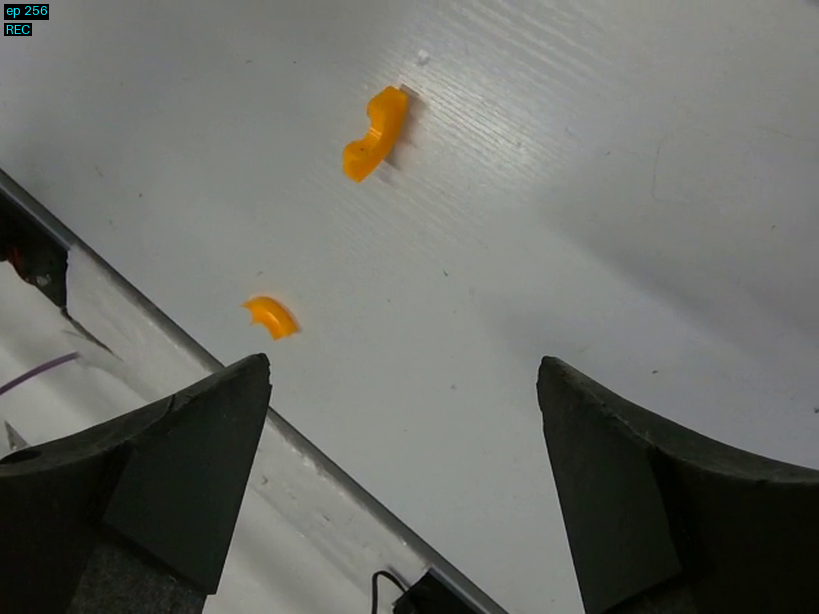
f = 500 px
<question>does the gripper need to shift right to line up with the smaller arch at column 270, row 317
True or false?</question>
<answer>false</answer>
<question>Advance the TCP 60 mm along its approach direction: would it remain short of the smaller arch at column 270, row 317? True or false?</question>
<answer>true</answer>
